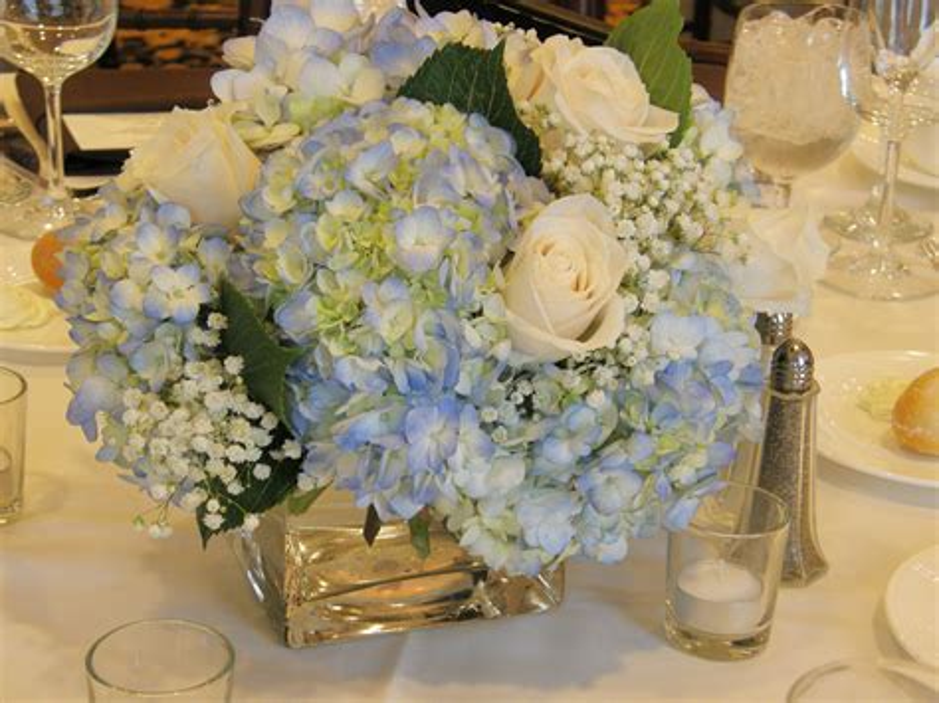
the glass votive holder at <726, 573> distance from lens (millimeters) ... 996
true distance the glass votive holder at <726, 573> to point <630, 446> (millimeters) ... 106
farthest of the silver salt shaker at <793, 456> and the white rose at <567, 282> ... silver salt shaker
